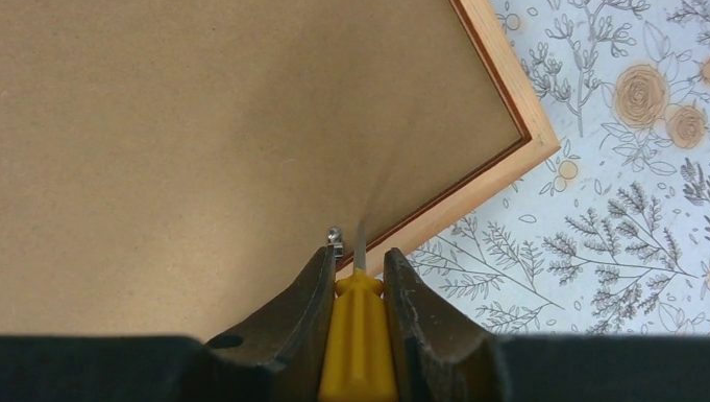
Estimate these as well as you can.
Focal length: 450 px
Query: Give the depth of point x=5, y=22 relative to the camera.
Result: The depth is 204 millimeters.
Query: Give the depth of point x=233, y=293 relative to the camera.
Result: The depth is 239 millimeters.
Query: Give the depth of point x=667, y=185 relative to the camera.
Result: The depth is 285 millimeters.
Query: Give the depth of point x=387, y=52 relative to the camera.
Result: The depth is 236 millimeters.
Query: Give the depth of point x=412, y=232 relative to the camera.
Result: The depth is 243 millimeters.
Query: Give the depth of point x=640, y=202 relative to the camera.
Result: The depth is 283 millimeters.
